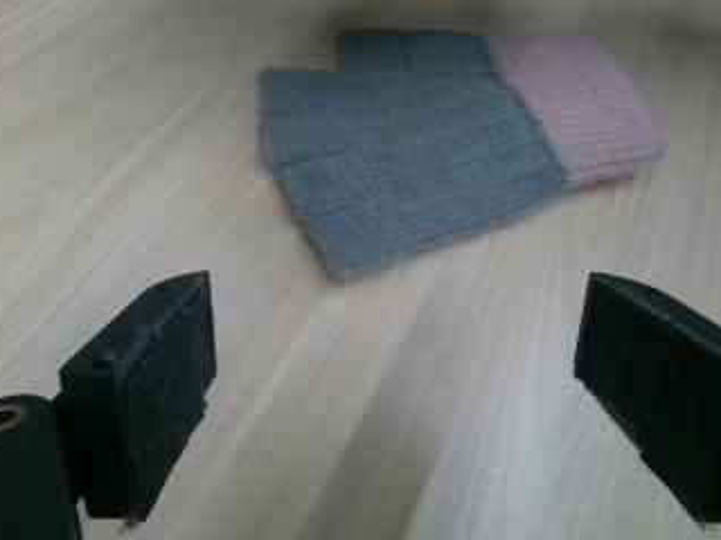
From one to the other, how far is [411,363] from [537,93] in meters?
0.12

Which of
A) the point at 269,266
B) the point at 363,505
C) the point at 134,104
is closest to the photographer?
the point at 363,505

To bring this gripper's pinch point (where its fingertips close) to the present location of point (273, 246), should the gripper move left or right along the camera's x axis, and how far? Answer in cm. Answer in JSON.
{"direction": "left", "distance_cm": 3.6}

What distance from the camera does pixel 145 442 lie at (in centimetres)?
6.9

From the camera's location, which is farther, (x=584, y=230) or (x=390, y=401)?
(x=584, y=230)

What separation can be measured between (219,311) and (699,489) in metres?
0.12

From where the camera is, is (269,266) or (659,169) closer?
(269,266)

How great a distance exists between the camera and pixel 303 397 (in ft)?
0.45

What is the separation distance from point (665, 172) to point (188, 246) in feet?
0.64

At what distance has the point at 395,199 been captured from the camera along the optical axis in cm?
16.5

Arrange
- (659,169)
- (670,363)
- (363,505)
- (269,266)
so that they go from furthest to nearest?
(659,169)
(269,266)
(363,505)
(670,363)

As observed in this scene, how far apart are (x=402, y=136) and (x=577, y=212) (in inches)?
2.91

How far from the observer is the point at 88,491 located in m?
0.07

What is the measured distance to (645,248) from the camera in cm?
18.5

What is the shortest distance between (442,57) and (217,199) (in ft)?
0.37

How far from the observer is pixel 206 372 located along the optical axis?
9.1cm

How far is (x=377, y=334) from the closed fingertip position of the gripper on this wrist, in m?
0.04

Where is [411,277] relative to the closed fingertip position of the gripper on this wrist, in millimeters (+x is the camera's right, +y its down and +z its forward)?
(8, -5, 47)

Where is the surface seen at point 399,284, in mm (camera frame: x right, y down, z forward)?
(13, 5, 159)

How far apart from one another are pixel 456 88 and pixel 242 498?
0.527 feet

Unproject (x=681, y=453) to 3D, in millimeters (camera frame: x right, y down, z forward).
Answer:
(46, 27, 71)

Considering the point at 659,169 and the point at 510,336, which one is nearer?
the point at 510,336

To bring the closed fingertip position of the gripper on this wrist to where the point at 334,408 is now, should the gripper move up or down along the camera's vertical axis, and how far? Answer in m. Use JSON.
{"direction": "down", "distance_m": 0.031}

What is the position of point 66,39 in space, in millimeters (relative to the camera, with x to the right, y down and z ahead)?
(-114, -89, 186)

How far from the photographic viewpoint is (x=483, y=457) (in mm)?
136

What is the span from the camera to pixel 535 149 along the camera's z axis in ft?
0.60

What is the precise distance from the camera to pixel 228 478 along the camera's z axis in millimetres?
122
